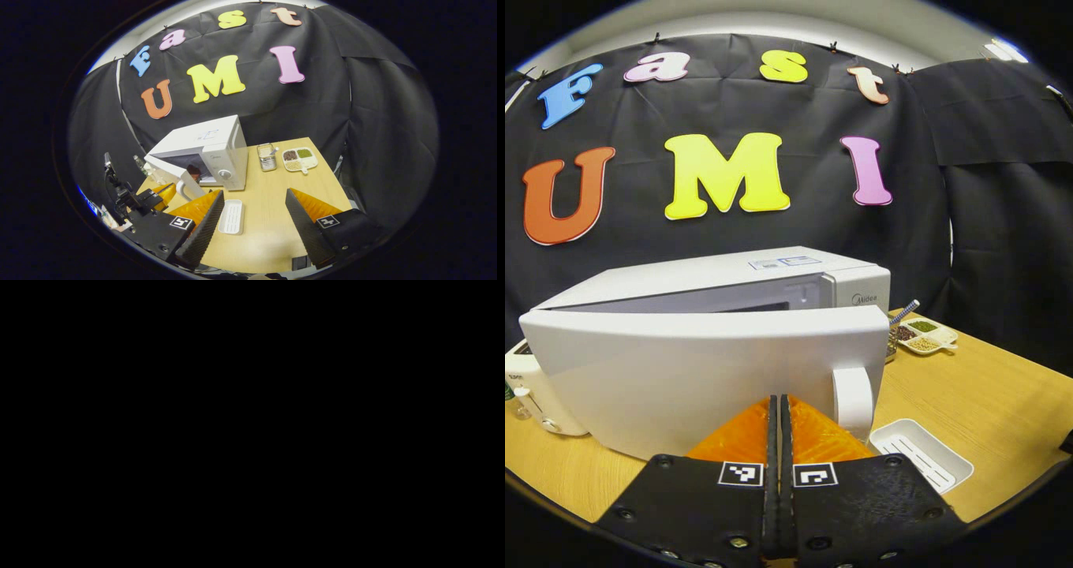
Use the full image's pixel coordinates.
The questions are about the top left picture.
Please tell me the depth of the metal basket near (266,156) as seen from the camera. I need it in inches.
22.4 in
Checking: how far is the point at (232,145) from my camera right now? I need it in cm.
42.4 cm
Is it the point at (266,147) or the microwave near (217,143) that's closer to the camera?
the microwave near (217,143)
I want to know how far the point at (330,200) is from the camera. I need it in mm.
340 mm
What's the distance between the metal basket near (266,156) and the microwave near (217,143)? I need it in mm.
264 mm
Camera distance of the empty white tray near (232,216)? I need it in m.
0.370 m
